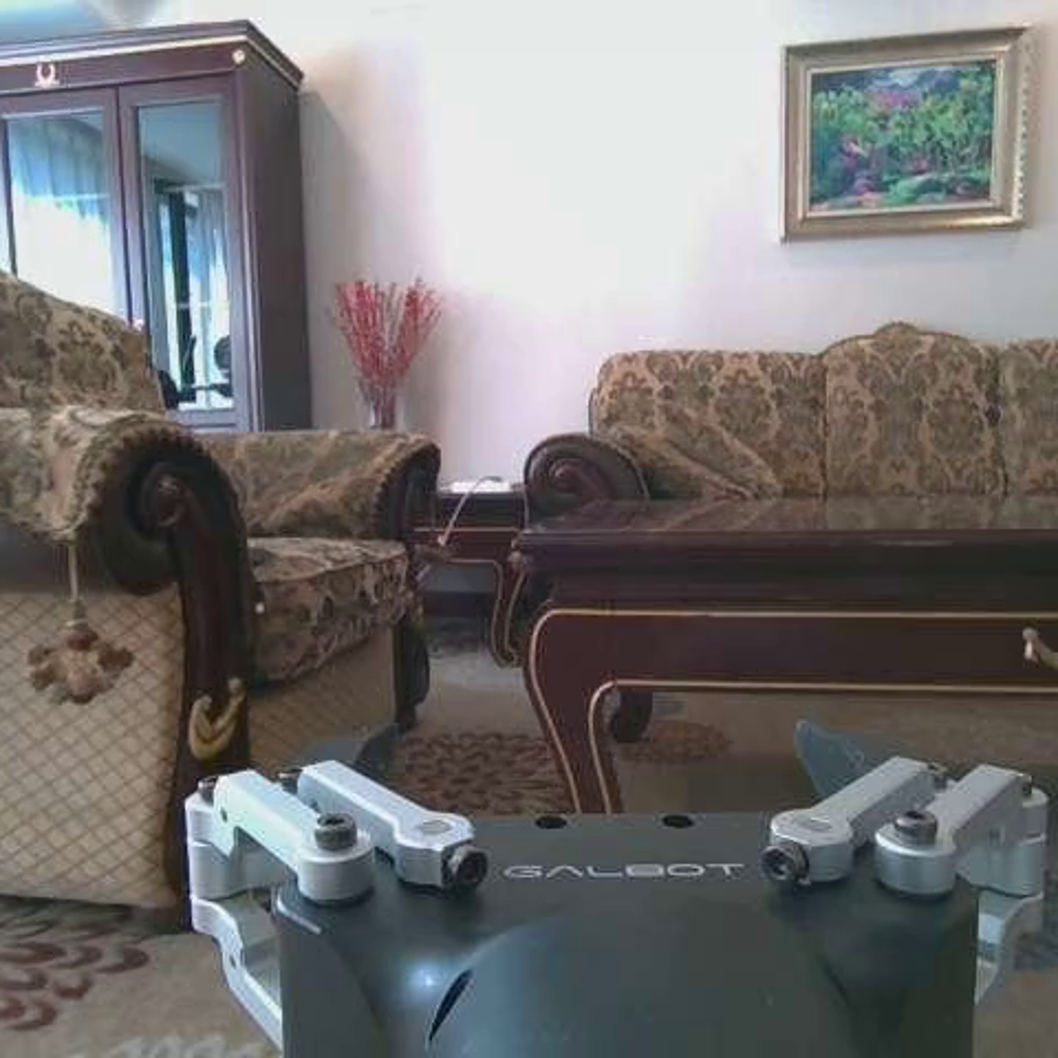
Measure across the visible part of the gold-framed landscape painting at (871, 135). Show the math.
Real size: about 77.2 cm
Edges: (786, 140), (1028, 126)
Apparent size = sqrt((1028 - 786)^2 + (140 - 126)^2) = 242 px
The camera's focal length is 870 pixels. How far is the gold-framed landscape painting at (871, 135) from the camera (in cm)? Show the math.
Depth = focal length * real size / apparent size = 870 * 77.2 / 242 = 277.5 cm
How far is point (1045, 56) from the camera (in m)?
2.81
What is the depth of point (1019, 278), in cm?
288.6
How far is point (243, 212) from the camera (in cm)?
289.6
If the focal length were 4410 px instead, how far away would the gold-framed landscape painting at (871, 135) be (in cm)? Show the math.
Depth = focal length * real size / apparent size = 4410 * 77.2 / 242 = 1406.8 cm
